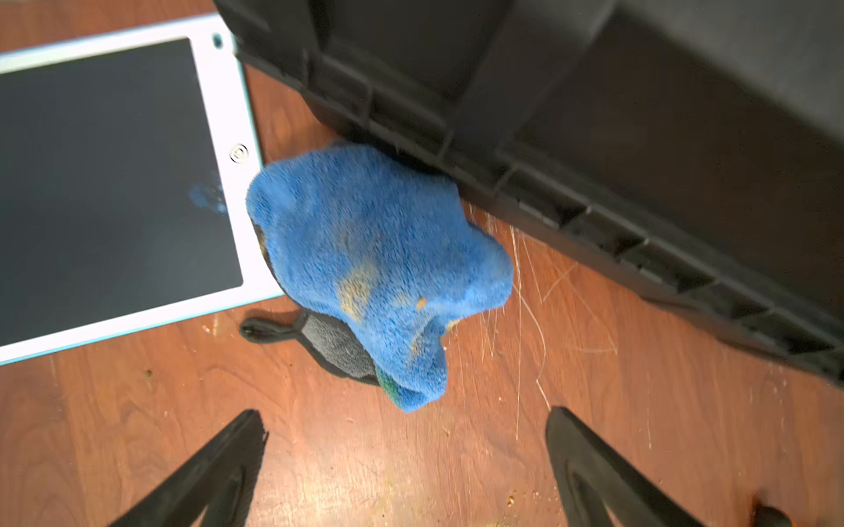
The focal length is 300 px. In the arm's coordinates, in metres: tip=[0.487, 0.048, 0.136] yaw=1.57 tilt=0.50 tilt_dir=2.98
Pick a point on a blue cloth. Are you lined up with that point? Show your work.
Blue cloth: at (374, 265)
Going straight down, the gripper lands at: (404, 372)
Gap right in the picture ≈ -0.015 m
Gap up in the picture ≈ 0.050 m
Picture right, in the arm's axes = (cos(yaw), sin(yaw)) = (cos(1.57), sin(1.57)) = (0.001, 1.000)
Picture up, in the arm's axes = (-sin(yaw), cos(yaw)) = (-1.000, 0.001)
Move = gap right × picture right + gap up × picture up = -0.015 × (0.001, 1.000) + 0.050 × (-1.000, 0.001) = (-0.050, -0.015) m
New position = tip + move = (0.487, 0.048) + (-0.050, -0.015) = (0.437, 0.033) m
Distance to move = √((-0.050)² + (-0.015)²) = 0.052 m
Lined up (within 0.02 m)? 0.052 ≥ 0.02, so no
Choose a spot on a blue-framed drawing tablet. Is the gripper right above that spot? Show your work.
Blue-framed drawing tablet: at (114, 182)
Going straight down, the gripper lands at: (404, 372)
Gap right in the picture ≈ -0.193 m
Gap up in the picture ≈ 0.100 m
Picture right, in the arm's axes = (cos(yaw), sin(yaw)) = (cos(1.57), sin(1.57)) = (0.001, 1.000)
Picture up, in the arm's axes = (-sin(yaw), cos(yaw)) = (-1.000, 0.001)
Move = gap right × picture right + gap up × picture up = -0.193 × (0.001, 1.000) + 0.100 × (-1.000, 0.001) = (-0.100, -0.193) m
New position = tip + move = (0.487, 0.048) + (-0.100, -0.193) = (0.387, -0.145) m
Distance to move = √((-0.100)² + (-0.193)²) = 0.217 m
Lined up (within 0.02 m)? 0.217 ≥ 0.02, so no
